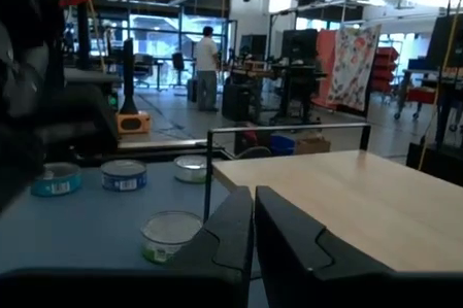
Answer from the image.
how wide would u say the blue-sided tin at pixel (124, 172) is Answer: ~0.077 m
